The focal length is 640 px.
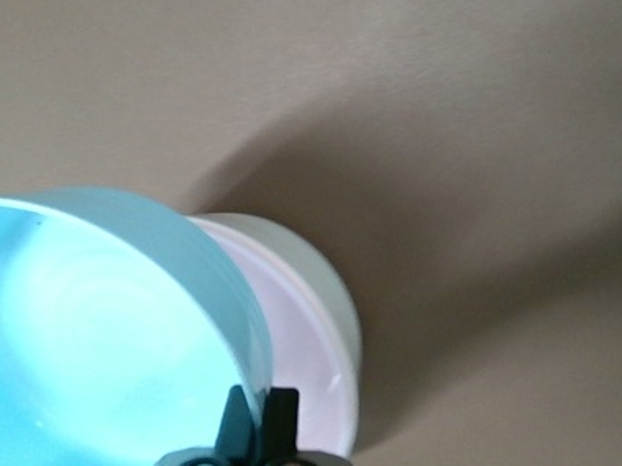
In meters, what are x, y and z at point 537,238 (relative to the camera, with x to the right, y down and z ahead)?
(0.078, 0.002, 0.220)

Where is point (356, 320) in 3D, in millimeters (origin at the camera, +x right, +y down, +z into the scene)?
(17, 33, 244)

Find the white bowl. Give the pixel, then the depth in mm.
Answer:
(330, 291), 234 mm

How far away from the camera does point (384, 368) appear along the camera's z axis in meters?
0.255

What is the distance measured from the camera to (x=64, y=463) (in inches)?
7.69

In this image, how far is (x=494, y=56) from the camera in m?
0.208

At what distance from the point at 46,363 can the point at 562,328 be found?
0.171 meters

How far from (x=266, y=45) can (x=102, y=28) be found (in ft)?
0.240

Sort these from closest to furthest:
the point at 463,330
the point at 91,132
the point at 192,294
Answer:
the point at 192,294, the point at 463,330, the point at 91,132

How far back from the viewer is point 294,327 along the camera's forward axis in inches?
8.89

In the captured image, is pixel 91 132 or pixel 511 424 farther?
pixel 91 132

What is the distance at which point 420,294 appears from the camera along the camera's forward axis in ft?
0.791

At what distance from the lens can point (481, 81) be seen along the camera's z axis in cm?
21.2

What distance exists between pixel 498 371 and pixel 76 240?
6.20 inches

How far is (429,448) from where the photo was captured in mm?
258

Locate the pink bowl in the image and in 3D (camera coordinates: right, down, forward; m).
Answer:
(307, 348), at (-0.001, 0.040, 0.225)

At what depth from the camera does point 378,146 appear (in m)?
0.231

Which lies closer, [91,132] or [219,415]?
[219,415]
